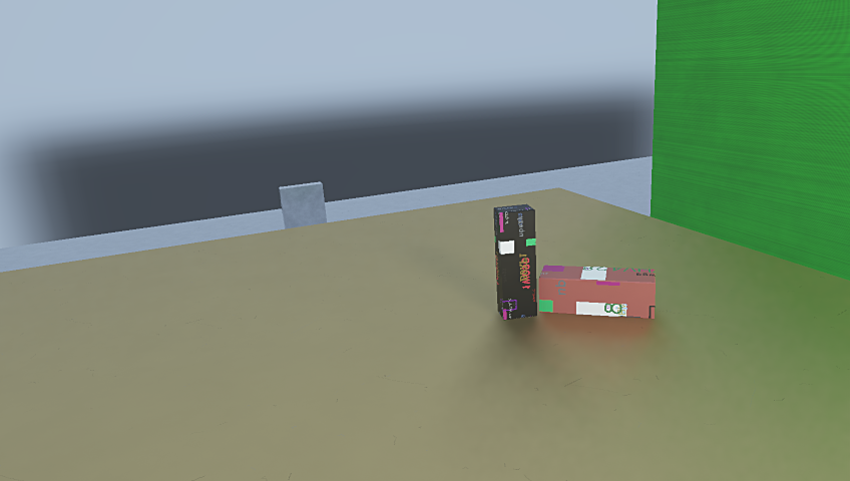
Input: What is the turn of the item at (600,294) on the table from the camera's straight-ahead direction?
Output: 71 deg
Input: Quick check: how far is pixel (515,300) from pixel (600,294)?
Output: 0.074 m
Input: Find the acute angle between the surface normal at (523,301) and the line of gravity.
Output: 90 deg
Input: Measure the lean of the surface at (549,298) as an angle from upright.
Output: 0 deg
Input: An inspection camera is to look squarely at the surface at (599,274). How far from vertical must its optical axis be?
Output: 0 deg
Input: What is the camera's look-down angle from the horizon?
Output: 17 deg
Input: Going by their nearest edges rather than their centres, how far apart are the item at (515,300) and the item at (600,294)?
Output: 0.004 m
